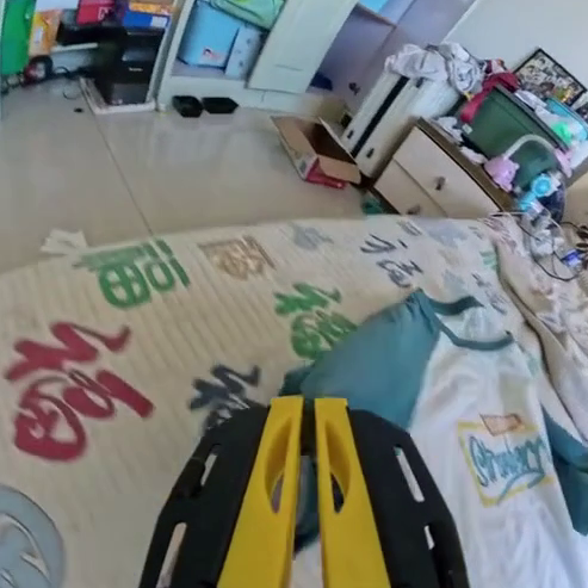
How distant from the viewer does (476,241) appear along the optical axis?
2.608 feet

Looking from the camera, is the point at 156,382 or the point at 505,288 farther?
the point at 505,288

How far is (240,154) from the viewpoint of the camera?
1524 mm

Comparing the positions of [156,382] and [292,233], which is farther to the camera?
[292,233]

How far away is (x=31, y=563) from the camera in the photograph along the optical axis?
13.5 centimetres

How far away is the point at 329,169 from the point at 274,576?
157.7cm

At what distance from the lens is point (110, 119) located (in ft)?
4.586

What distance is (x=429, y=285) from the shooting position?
0.549 meters

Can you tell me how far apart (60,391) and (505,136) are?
1.695 m

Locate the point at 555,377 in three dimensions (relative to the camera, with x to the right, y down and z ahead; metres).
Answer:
(0.555, 0.140, 0.564)

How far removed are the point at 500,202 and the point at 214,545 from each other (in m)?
1.438

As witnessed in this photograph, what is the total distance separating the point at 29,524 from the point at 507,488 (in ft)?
1.715

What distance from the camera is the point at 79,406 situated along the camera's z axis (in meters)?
0.221

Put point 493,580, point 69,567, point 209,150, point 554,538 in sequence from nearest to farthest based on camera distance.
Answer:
1. point 69,567
2. point 493,580
3. point 554,538
4. point 209,150

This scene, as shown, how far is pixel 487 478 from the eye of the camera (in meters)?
0.330

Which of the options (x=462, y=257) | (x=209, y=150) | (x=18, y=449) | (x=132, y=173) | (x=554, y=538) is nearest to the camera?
(x=18, y=449)

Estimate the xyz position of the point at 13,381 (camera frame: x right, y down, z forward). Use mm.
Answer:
(-227, 52, 210)

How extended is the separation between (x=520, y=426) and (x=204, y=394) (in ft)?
1.555

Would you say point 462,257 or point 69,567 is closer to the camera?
point 69,567

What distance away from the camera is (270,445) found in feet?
0.293

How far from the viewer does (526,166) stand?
3.923 ft

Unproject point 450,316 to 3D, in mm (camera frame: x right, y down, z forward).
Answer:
(248, 26, 501)

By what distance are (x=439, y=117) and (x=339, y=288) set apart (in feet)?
4.765
